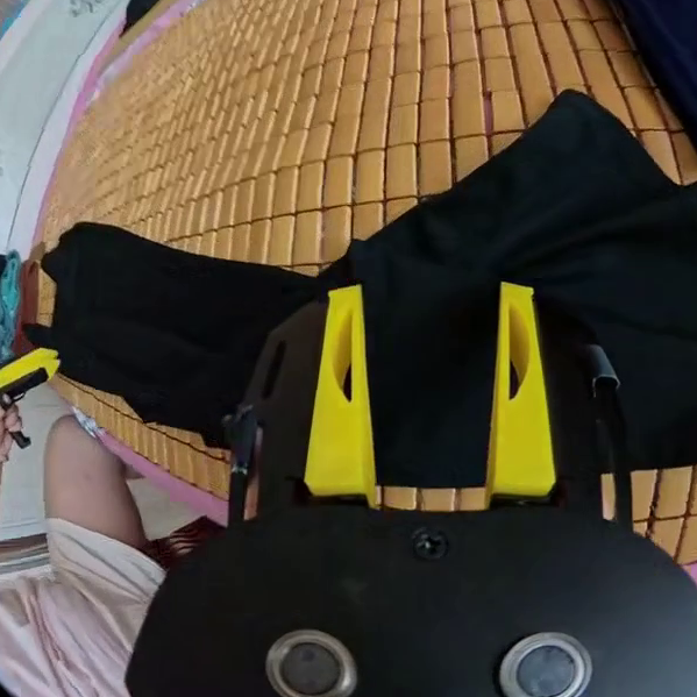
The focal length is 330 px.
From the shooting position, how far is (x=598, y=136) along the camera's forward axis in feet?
0.484

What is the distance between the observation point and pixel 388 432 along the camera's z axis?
22.6cm

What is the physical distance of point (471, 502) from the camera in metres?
0.204

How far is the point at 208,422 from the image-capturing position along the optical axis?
322mm

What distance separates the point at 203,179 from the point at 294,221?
185mm

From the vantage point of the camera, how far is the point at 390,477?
0.230 m

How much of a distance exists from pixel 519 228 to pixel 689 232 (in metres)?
0.119

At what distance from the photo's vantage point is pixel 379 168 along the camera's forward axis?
9.31 inches

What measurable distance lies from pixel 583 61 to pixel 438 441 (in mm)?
322

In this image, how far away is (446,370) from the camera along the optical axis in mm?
204

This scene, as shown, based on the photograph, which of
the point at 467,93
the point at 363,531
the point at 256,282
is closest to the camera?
the point at 363,531

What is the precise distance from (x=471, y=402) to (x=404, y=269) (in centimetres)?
9.9

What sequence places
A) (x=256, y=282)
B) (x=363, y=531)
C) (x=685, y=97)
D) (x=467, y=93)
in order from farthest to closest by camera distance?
(x=256, y=282) > (x=467, y=93) > (x=685, y=97) > (x=363, y=531)

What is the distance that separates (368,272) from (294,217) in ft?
0.337

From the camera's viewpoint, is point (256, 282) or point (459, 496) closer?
point (459, 496)

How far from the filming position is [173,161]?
0.411 metres

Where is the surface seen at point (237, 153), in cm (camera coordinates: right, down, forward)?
(-13.9, -21.3, 33.1)

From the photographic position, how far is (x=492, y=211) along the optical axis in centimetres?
18.7

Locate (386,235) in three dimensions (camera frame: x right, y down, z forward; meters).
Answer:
(0.026, -0.081, 0.226)

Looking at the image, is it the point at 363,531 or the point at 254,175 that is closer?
the point at 363,531

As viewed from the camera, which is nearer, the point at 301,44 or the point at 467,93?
the point at 467,93

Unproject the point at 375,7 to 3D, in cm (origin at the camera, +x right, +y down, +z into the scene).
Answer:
(0.1, -38.8, 25.0)

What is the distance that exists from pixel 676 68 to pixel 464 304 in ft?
0.804
